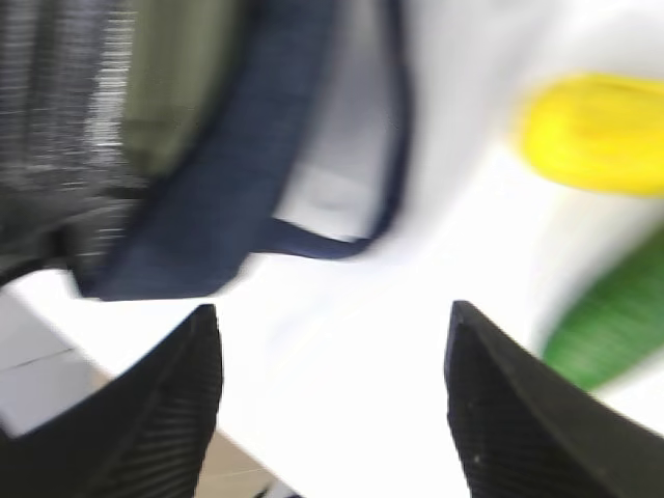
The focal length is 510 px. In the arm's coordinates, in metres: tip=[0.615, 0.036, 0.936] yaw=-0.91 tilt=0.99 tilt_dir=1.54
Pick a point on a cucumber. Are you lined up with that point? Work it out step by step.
Cucumber: at (612, 312)
Spot straight below the gripper: (595, 319)
Offset right in the image ≈ 0.007 m
Offset up in the image ≈ 0.003 m
Image right, in the arm's axes = (cos(yaw), sin(yaw)) = (cos(-0.91), sin(-0.91)) = (0.614, -0.790)
Image up, in the arm's axes = (-sin(yaw), cos(yaw)) = (0.790, 0.614)
Move = offset right · image right + offset up · image up = 0.007 · (0.614, -0.790) + 0.003 · (0.790, 0.614) = (0.007, -0.004) m
Target = tip + move = (0.615, 0.036) + (0.007, -0.004) = (0.622, 0.032) m
Distance to move = √(0.007² + (-0.004)²) = 0.008 m
Lined up (within 0.02 m)? 0.008 < 0.02, so yes
